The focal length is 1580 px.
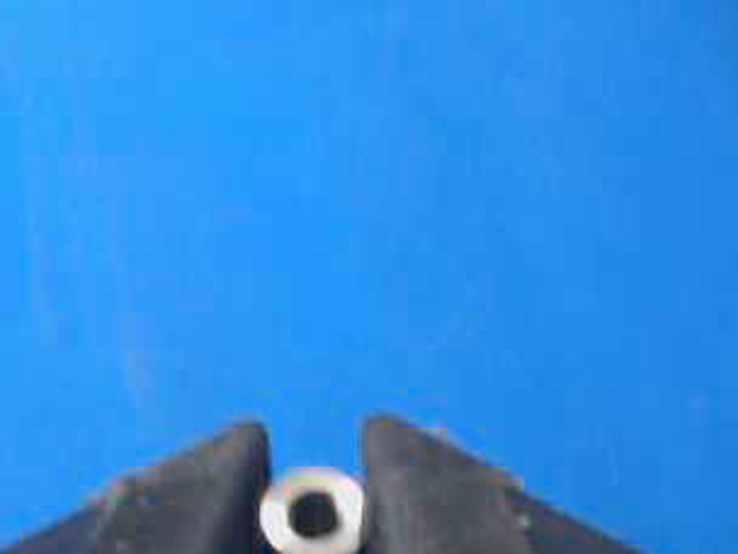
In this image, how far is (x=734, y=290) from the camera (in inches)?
11.53

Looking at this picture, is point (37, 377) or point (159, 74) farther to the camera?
point (159, 74)

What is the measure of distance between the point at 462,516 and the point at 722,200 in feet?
0.67

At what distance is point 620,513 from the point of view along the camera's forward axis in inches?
10.38

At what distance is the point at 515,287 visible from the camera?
0.29 meters

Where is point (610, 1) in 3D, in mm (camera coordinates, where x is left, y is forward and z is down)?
(-50, 335, -57)

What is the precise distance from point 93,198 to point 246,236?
30 mm

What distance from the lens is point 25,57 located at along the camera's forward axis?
0.32m

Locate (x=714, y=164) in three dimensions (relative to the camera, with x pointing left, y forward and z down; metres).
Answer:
(-0.067, 0.310, -0.022)

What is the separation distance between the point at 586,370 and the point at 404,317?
3.4 cm

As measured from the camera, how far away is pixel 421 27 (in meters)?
0.33

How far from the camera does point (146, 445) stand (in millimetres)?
265

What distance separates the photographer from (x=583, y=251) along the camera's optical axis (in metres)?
0.30

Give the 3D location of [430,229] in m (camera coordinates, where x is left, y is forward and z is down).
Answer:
(-0.012, 0.297, -0.009)

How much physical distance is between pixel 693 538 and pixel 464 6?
12.6 cm

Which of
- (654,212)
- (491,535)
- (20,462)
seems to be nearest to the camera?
(491,535)

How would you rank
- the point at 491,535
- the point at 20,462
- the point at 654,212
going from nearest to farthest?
the point at 491,535, the point at 20,462, the point at 654,212

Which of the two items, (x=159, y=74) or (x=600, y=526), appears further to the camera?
(x=159, y=74)

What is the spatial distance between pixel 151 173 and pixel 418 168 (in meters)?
0.05

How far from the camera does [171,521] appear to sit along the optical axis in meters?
0.11

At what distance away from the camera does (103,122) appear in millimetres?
307

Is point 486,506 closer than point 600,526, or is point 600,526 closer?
point 486,506
